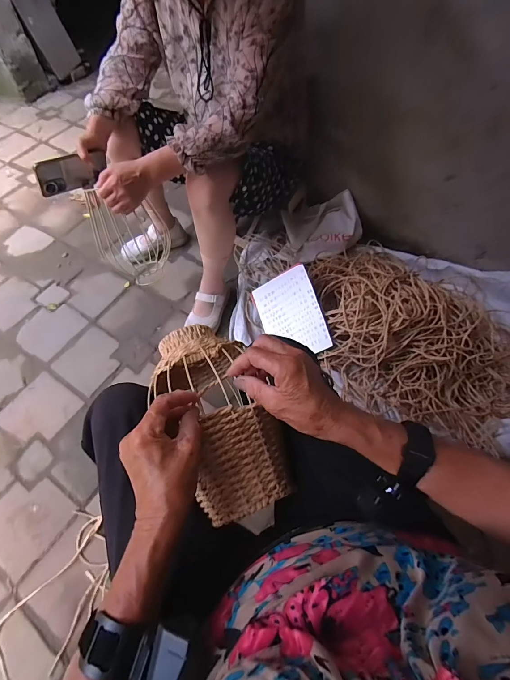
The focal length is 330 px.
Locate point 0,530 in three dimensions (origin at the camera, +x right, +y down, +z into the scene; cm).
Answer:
(-62.8, 47.0, 79.6)

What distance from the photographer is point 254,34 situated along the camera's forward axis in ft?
2.147

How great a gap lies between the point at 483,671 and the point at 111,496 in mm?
364

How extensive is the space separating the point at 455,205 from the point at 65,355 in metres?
1.334

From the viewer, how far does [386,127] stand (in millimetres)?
1007

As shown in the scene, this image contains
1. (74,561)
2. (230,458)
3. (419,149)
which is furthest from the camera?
(419,149)

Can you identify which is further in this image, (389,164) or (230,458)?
(389,164)

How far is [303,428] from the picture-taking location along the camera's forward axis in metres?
0.334

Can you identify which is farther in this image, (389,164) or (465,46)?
(389,164)

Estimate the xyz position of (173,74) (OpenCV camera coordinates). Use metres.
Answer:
(-0.206, -0.669, 0.842)

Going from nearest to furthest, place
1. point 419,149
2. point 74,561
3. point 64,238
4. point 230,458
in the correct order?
point 230,458, point 74,561, point 419,149, point 64,238

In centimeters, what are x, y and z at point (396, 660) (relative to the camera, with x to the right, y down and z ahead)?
(8.9, 20.1, 20.4)

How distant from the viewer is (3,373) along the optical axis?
1.030m

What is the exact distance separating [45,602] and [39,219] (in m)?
1.396

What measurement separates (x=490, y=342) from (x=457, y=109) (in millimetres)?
659

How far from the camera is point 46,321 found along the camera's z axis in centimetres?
113.7

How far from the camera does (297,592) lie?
0.835 ft

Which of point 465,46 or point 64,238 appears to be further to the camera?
point 64,238

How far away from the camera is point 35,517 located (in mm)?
812

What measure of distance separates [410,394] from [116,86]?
110.9 cm

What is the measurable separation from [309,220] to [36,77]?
6.272 feet

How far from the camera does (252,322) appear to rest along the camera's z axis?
1081 mm

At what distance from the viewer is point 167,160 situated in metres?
0.704
